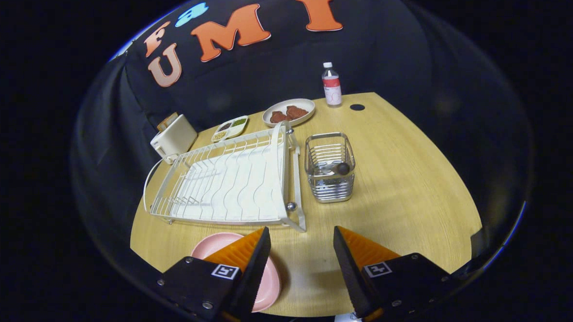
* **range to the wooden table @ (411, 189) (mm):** 216
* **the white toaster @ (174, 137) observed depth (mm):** 525
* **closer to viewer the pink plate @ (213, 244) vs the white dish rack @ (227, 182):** pink plate
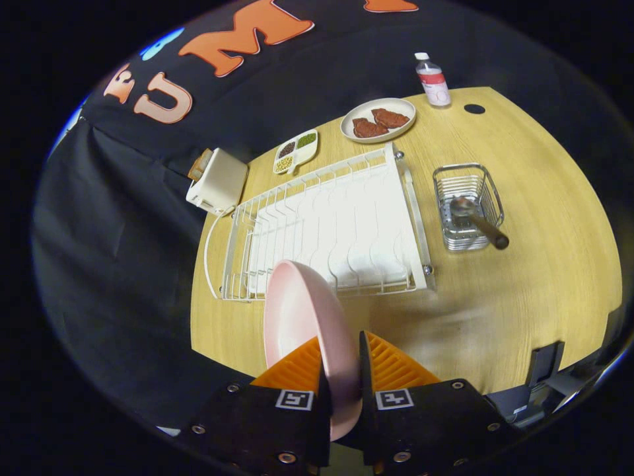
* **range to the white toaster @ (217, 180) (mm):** 571
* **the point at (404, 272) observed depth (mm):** 293
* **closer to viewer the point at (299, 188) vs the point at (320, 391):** point at (320, 391)
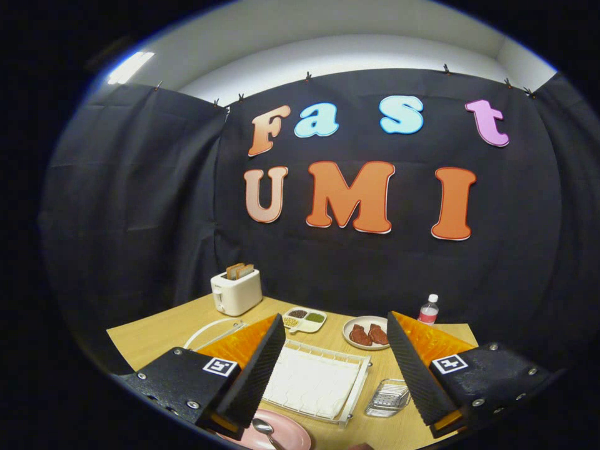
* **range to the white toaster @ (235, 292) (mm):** 654
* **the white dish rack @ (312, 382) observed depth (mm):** 337
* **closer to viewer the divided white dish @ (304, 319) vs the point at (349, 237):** divided white dish @ (304, 319)
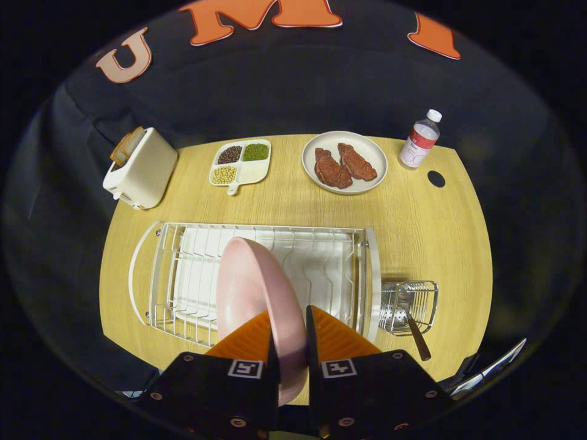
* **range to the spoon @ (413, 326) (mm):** 209
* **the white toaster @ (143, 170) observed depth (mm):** 365
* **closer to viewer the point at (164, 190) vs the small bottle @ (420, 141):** small bottle @ (420, 141)
